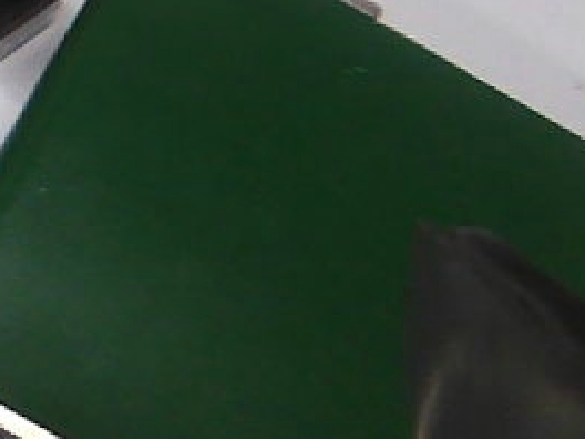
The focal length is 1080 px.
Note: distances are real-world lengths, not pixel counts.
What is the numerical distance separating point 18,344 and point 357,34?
0.446 ft

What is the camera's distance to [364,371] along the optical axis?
30.3 cm

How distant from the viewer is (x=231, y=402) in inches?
11.32

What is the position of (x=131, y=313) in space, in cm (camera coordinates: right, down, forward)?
(-4.1, 2.4, 28.3)

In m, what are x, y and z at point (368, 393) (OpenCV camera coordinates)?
(0.019, 0.045, 0.302)

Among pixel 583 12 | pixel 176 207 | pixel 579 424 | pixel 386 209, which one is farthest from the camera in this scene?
pixel 583 12

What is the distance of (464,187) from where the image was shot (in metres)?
0.328

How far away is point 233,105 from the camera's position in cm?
30.8

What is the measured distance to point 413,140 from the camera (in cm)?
32.6

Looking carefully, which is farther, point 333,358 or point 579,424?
point 333,358

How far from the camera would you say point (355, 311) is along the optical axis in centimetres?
30.7

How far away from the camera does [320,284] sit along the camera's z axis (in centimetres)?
30.5

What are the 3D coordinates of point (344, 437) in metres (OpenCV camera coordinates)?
(0.013, 0.055, 0.297)

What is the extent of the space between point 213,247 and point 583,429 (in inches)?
8.31

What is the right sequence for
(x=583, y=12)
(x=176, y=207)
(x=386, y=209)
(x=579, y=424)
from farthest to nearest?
(x=583, y=12)
(x=386, y=209)
(x=176, y=207)
(x=579, y=424)

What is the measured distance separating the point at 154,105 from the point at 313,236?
57 mm

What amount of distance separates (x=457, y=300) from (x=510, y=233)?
225mm

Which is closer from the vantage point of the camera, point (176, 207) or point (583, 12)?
point (176, 207)

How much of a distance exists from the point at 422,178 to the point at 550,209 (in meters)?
0.041

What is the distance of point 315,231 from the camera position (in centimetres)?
30.8

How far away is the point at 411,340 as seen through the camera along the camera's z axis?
0.124m

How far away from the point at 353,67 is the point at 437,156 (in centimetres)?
3.5
